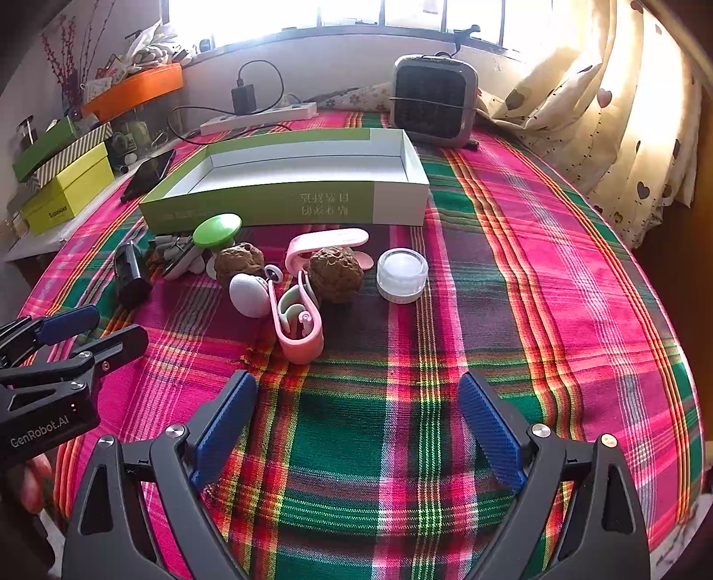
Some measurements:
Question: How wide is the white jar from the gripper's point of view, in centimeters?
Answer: about 2.7 cm

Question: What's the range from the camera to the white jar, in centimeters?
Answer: about 14.0 cm

